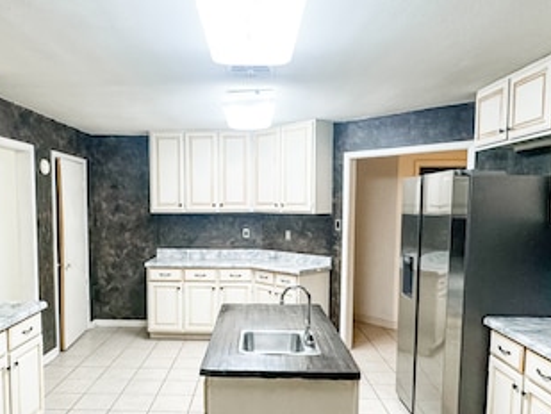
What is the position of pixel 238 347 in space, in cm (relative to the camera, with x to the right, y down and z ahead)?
(-18, 66, 211)

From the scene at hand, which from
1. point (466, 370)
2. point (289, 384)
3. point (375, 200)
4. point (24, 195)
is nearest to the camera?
point (289, 384)

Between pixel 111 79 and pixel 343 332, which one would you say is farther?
pixel 343 332

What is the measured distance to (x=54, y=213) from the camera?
4.50m

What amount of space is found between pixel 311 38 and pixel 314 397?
1.73 m

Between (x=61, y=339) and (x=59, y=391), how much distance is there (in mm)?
1058

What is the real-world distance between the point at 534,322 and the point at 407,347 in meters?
1.00

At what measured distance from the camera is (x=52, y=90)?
11.0 feet

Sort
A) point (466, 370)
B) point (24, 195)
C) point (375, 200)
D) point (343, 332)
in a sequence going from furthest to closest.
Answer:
1. point (375, 200)
2. point (343, 332)
3. point (24, 195)
4. point (466, 370)

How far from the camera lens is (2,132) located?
3571mm

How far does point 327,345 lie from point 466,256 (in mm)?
1044

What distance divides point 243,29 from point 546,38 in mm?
1718

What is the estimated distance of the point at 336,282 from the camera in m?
4.97

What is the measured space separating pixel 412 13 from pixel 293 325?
1.62 meters

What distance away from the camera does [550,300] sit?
108 inches

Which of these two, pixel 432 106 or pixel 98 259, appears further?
pixel 98 259

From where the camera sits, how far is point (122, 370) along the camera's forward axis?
4.05m

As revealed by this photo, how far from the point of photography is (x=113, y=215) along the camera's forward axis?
5451mm

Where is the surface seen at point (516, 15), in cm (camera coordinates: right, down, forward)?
(103, -82, 220)

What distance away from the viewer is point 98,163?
5.46 meters

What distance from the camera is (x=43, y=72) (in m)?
2.90

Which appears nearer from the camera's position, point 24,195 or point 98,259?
point 24,195

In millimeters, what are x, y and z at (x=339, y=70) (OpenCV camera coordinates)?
(380, -838, 3046)
